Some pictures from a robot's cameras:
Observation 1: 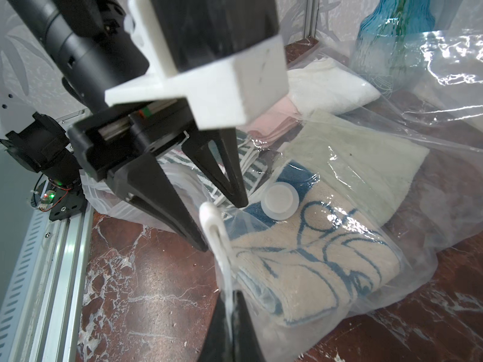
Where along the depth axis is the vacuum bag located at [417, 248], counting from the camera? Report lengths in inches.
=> 11.0 inches
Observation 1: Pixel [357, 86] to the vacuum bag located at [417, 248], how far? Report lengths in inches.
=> 11.9 inches
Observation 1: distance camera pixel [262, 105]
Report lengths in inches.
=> 2.8 inches
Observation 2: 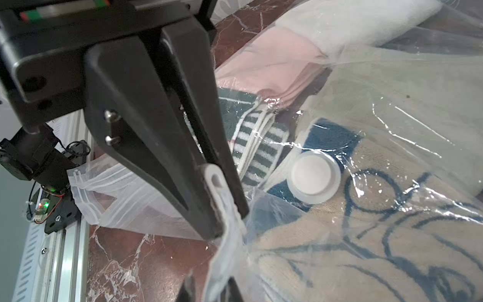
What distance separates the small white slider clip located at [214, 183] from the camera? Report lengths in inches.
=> 4.3 inches
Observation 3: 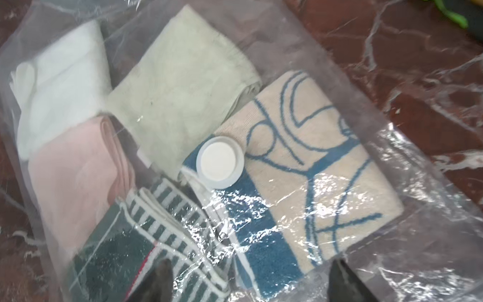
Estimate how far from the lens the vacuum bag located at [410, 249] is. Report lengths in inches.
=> 10.2 inches
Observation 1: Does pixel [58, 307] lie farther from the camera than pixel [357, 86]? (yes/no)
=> no
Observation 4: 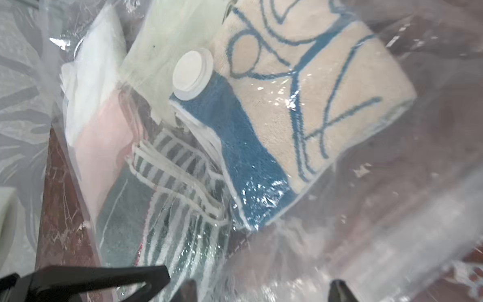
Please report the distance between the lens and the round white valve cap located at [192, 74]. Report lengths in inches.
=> 11.0 inches
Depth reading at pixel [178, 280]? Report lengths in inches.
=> 13.1 inches
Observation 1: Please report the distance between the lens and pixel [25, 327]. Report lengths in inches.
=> 11.0 inches
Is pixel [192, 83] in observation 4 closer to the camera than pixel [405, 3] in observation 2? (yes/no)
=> yes
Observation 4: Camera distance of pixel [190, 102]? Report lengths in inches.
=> 11.2 inches
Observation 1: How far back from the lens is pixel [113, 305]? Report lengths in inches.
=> 11.2 inches
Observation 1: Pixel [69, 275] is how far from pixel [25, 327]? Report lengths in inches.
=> 3.0 inches
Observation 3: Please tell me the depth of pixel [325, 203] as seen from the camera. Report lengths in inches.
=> 10.0 inches
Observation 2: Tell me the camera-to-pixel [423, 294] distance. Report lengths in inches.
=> 8.8 inches
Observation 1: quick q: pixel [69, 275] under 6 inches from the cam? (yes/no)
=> no
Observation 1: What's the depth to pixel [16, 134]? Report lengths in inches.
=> 12.3 inches
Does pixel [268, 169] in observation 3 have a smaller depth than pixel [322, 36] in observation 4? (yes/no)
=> no
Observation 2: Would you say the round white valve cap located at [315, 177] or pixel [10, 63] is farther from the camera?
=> the round white valve cap located at [315, 177]
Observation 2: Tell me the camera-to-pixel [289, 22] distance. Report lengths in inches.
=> 18.2 inches
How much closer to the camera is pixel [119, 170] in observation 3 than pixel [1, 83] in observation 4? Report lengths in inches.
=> 10.6 inches
